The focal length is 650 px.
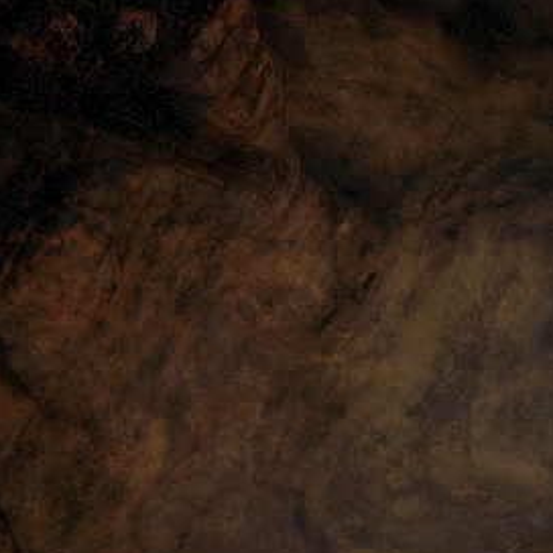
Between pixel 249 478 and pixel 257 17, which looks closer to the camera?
pixel 257 17

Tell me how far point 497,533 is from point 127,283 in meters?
5.75

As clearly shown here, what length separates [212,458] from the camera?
6000 millimetres

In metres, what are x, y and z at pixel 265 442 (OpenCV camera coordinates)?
(-0.09, 1.66, 6.46)

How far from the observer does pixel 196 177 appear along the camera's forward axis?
14.7ft

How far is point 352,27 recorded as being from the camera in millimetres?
4292

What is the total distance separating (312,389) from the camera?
646 centimetres

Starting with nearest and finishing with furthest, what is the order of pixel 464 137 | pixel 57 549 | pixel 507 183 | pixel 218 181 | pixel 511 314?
pixel 218 181 → pixel 57 549 → pixel 464 137 → pixel 507 183 → pixel 511 314

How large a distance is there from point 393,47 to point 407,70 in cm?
26

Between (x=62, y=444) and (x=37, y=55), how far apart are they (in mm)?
2734

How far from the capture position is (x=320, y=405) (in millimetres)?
6515

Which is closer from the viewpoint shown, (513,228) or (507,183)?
(507,183)

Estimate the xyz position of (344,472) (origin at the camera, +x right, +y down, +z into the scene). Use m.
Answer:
(0.80, 2.29, 7.35)

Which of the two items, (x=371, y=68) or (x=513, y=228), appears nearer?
(x=371, y=68)

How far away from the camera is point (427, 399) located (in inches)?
326

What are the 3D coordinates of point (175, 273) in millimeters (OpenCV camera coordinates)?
(-673, 5, 4872)

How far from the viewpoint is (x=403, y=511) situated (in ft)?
24.4

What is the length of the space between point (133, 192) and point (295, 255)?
1.86m

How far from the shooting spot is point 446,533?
747 centimetres

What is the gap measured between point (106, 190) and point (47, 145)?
570mm

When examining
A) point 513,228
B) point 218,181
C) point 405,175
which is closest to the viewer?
point 218,181

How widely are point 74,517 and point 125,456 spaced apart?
1.84 ft

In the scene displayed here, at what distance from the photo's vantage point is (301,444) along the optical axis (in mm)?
6686
